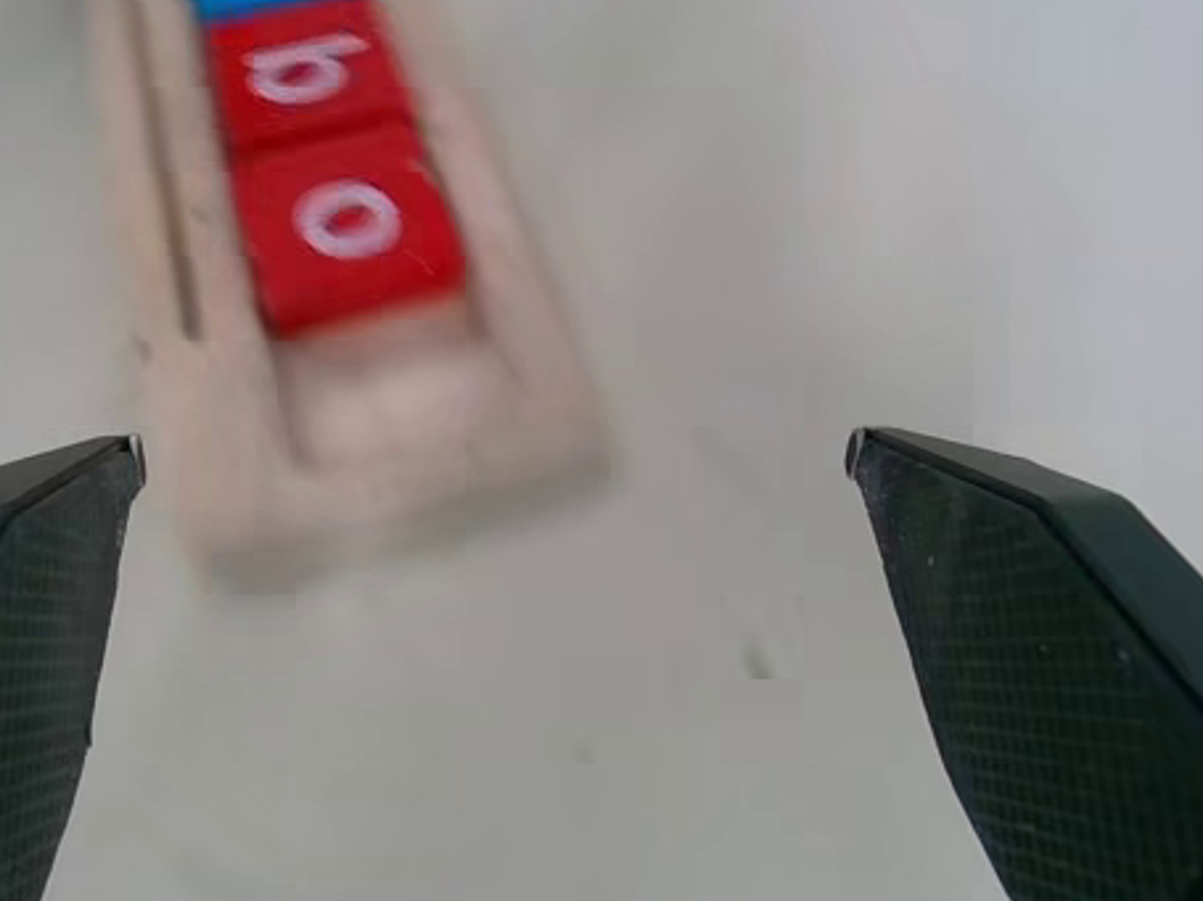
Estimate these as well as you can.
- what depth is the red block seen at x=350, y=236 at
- 15.8 centimetres
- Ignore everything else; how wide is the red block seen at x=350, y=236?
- 3.1 centimetres
